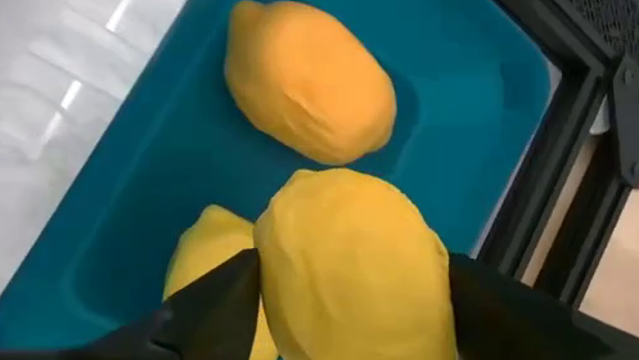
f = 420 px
the yellow fruit at (352, 287) z-depth - 0.088 m
farther from viewpoint the surface at (298, 257) vs the surface at (148, 261) - the surface at (148, 261)
larger camera distance the surface at (376, 94) or the surface at (595, 284) - the surface at (595, 284)
the surface at (431, 152)/the surface at (220, 220) farther from lens - the surface at (431, 152)
viewer distance to the surface at (616, 149) - 0.240 m
line length the surface at (595, 284) to the yellow fruit at (352, 287) - 0.252 m
point-to-point distance the surface at (431, 152)–the surface at (298, 257) - 0.125 m
